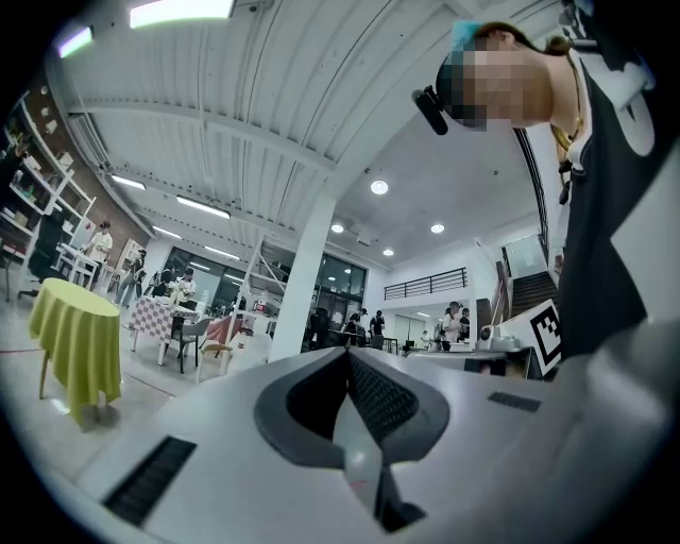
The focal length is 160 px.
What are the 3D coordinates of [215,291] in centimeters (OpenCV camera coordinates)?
(-432.9, 71.2, 461.8)

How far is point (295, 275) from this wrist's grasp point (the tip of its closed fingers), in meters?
1.611

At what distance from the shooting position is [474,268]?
1947 millimetres

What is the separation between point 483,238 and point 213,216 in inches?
381.31

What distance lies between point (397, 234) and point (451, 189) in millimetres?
2960

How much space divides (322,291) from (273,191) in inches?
214.02

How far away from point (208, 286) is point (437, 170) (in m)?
8.012

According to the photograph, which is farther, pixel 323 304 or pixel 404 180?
pixel 323 304

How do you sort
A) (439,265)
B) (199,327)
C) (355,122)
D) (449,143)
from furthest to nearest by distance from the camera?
(439,265) > (449,143) > (199,327) > (355,122)

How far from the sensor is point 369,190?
16.409 feet

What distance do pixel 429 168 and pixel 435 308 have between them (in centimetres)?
595.5

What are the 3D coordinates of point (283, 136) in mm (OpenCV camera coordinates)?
(-699, -1572, 1503)

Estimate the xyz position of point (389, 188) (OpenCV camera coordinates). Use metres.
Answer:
(1.491, -2.647, 4.763)

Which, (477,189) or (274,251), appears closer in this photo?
(274,251)

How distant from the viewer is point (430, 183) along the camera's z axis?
4218 millimetres

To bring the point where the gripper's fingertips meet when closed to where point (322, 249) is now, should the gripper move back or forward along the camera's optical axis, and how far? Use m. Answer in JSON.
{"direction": "forward", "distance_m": 1.702}

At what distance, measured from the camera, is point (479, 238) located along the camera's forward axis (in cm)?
581.9

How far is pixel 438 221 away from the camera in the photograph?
563.5 cm

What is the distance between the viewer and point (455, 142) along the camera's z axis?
110.25 inches

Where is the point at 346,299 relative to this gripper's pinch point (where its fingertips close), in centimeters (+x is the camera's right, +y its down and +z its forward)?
(18.3, 133.0, 764.6)

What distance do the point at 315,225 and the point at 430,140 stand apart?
12.387ft

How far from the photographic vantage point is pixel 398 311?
810.2 cm

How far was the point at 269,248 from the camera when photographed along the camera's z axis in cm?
198.1

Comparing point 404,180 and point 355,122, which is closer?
point 355,122

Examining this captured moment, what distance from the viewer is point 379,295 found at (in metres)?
8.674

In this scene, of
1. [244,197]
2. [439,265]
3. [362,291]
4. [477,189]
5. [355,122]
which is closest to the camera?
[355,122]

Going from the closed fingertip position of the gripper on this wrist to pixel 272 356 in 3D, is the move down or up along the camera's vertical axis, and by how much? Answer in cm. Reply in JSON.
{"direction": "down", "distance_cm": 76.0}
